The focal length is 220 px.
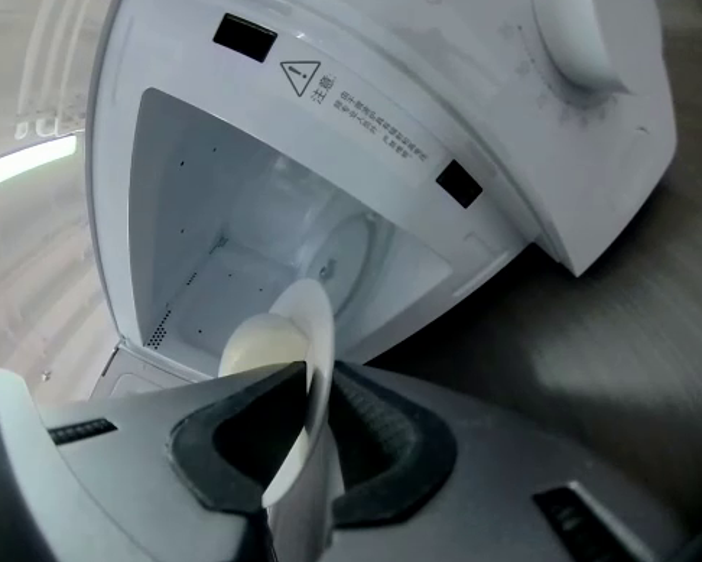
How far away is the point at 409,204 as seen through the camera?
9.2cm

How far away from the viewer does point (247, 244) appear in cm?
40.5

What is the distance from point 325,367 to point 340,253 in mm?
186

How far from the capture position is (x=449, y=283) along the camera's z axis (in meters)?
0.129

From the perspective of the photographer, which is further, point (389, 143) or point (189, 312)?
point (189, 312)

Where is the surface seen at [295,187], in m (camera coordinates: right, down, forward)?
(-0.094, -0.163, 0.348)

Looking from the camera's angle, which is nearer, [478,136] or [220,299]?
[478,136]

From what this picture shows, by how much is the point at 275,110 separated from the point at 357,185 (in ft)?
0.143

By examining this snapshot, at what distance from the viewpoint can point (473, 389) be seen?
12.4 centimetres

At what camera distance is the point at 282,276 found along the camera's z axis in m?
0.420

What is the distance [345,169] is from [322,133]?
17mm

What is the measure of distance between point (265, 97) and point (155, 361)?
0.304 metres

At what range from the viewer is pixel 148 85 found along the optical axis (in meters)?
0.044

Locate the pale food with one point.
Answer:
(253,350)

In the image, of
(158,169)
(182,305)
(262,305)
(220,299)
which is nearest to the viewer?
(158,169)

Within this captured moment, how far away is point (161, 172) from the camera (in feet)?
0.304

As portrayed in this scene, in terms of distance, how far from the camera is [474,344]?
0.446ft

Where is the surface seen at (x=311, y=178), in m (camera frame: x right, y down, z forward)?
(-0.065, -0.174, 0.340)
